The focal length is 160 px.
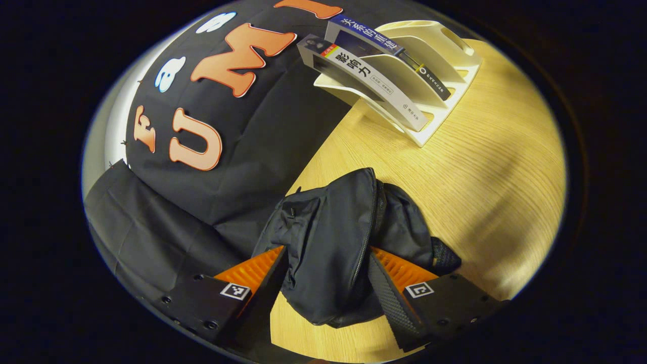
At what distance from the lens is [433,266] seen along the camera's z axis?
0.112m

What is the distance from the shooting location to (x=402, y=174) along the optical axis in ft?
0.745

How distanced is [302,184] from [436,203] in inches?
20.96

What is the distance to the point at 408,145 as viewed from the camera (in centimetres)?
23.8

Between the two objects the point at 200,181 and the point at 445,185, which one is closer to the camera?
the point at 445,185

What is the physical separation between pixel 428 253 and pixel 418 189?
0.326 ft

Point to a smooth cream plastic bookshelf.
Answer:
[436, 59]

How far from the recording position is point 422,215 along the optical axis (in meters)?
0.159

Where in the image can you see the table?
(485,167)

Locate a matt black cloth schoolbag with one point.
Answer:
[328,242]

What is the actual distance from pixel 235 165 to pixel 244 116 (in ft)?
0.873

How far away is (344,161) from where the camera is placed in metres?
0.414

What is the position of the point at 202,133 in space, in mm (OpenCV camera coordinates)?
(-517, -251, 530)

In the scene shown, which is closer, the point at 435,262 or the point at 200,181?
the point at 435,262

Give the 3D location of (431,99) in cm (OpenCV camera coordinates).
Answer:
(17.7, -15.7, 18.3)

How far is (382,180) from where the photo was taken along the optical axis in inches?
10.29

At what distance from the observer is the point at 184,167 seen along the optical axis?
609 mm

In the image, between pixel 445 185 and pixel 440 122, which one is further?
pixel 440 122

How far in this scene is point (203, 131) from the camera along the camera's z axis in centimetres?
52.5

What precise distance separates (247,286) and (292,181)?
726 mm
